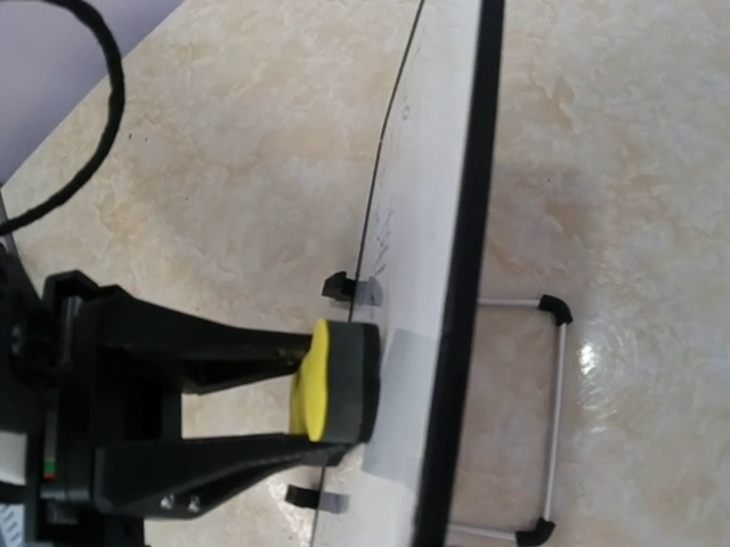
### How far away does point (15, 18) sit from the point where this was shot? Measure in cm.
57.9

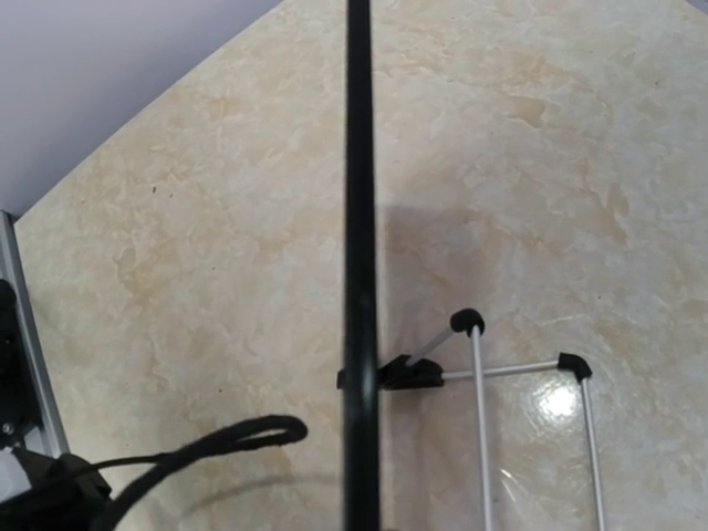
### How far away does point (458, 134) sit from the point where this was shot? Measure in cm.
46.8

